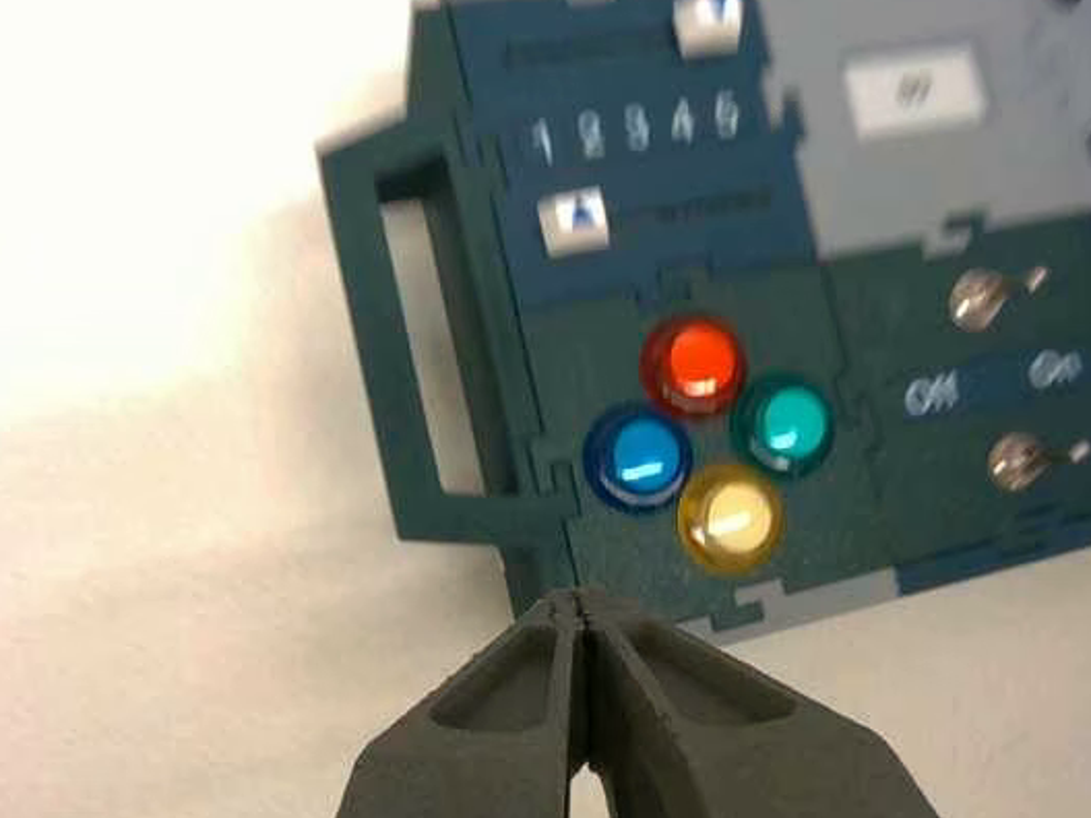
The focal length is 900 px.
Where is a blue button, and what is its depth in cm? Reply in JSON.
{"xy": [639, 457], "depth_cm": 26.1}
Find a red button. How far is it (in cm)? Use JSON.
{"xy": [695, 360], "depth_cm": 26.6}
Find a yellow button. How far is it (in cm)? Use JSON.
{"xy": [728, 517], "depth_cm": 26.5}
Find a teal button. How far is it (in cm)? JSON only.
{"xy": [784, 424], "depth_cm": 26.9}
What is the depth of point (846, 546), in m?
0.279
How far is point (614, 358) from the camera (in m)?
0.272
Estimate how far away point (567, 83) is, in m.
0.276
